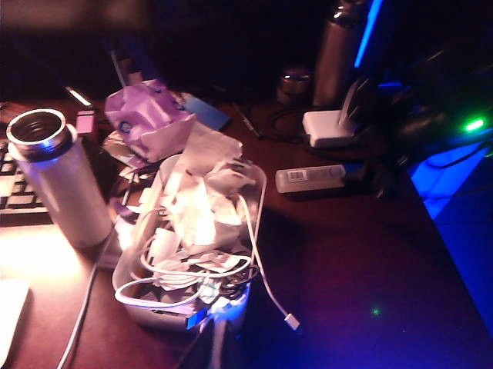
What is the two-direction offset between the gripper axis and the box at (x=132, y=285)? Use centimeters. 13.0 centimeters left, then 21.3 centimeters down
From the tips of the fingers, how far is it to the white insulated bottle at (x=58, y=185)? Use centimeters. about 37.1 centimeters
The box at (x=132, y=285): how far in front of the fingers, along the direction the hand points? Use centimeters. about 22.7 centimeters
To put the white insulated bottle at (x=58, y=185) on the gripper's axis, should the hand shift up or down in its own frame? down
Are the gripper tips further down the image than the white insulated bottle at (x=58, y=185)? yes
